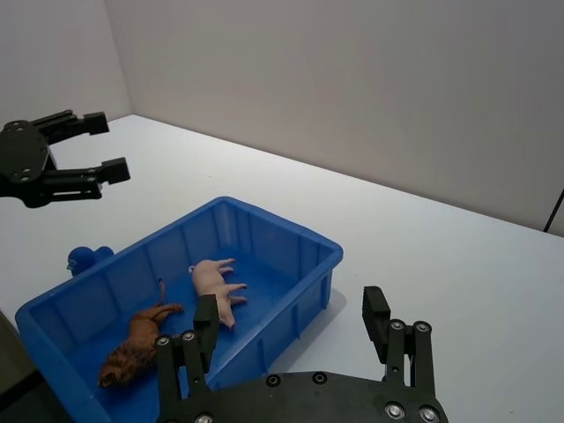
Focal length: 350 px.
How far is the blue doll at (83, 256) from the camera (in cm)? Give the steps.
Physical size: about 4.7 cm
Edge pixels: (67, 266), (103, 246)
Apparent size = sqrt((103 - 67)^2 + (266 - 246)^2) = 41 px
Depth = focal length * physical size / apparent size = 350 * 4.7 / 41 = 40.1 cm
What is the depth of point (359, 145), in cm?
58.2
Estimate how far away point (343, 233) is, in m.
0.476
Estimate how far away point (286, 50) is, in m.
0.580
